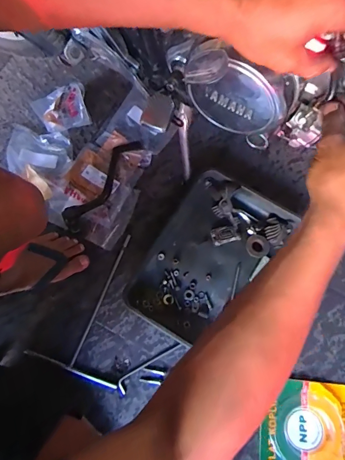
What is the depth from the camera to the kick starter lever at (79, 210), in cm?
78.4
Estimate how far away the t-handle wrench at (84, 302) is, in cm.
72.6
